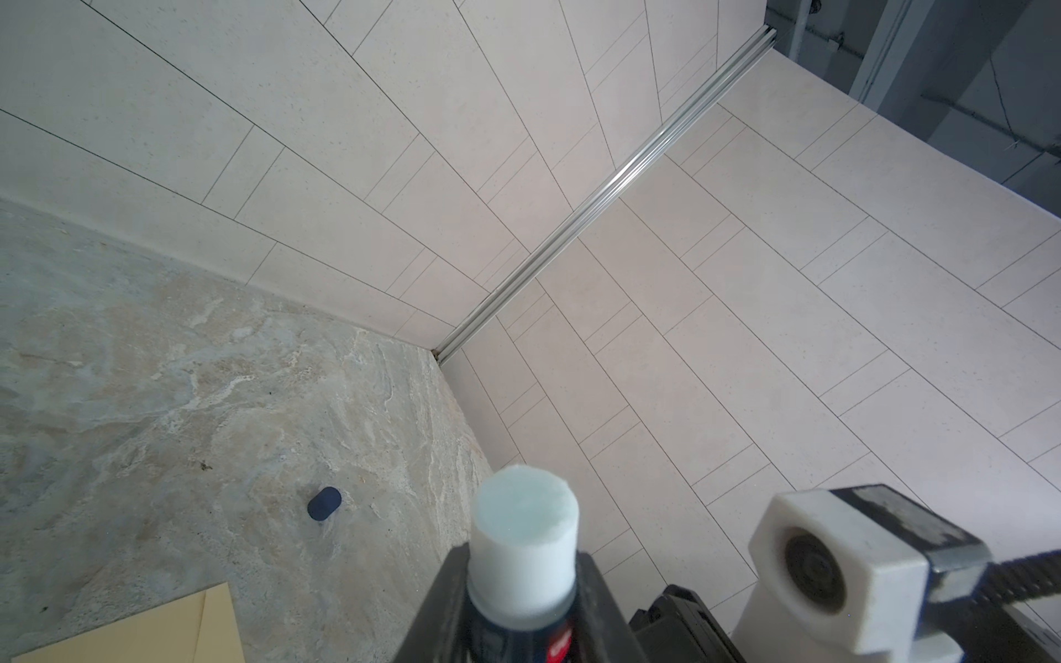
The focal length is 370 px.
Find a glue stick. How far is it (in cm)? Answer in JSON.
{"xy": [525, 516], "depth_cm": 7.6}
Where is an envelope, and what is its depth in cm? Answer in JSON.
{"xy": [185, 631], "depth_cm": 26.9}
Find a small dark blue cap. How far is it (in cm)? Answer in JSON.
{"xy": [326, 503], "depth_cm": 40.3}
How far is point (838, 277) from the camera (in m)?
0.639
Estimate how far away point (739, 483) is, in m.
0.647
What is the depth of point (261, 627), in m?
0.307
